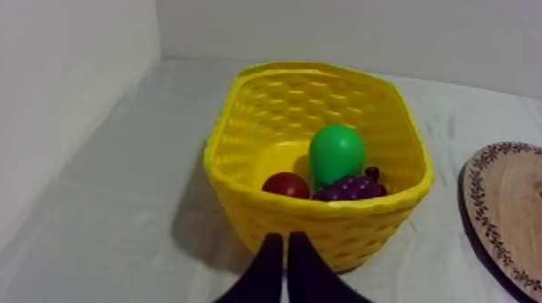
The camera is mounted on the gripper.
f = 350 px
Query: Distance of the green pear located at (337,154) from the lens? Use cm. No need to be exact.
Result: About 36 cm.
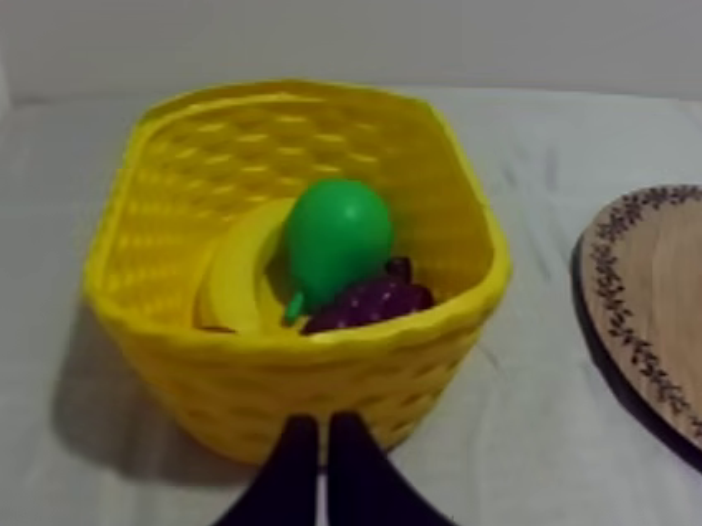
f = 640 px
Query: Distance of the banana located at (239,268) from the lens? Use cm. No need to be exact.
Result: About 38 cm.
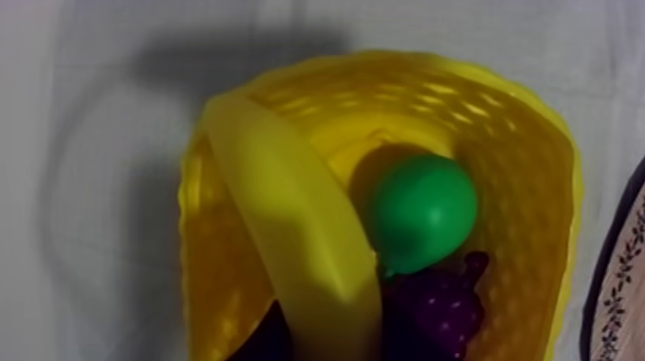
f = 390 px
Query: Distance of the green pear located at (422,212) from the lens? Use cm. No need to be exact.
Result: About 21 cm.
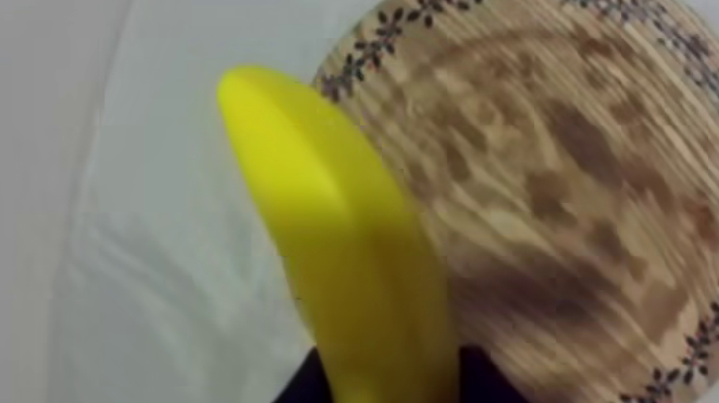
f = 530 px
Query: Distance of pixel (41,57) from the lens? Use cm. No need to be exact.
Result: About 37 cm.
